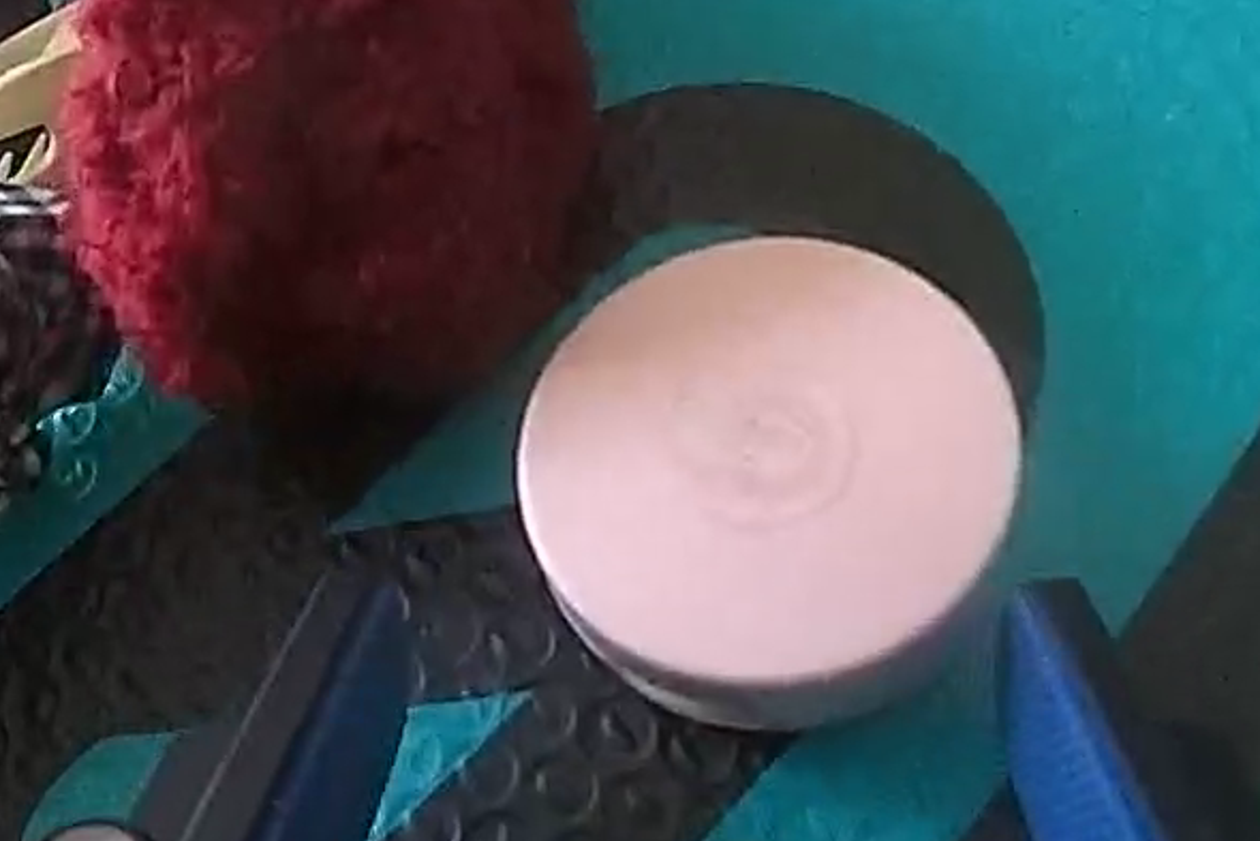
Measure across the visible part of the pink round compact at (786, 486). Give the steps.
Physical size ~ 4.9 cm
Opposite edges: (539, 381), (987, 573)
Size in the image = sqrt((987 - 539)**2 + (573 - 381)**2) = 487 px
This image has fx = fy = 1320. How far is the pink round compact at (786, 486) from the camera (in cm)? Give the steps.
Distance = focal length * physical size / size in the image = 1320 * 4.9 / 487 = 13.3 cm
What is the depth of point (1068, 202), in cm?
16.7
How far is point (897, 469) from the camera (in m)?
0.124
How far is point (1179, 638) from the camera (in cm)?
13.1
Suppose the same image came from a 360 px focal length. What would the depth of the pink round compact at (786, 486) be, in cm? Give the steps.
Distance = focal length * physical size / size in the image = 360 * 4.9 / 487 = 3.6 cm
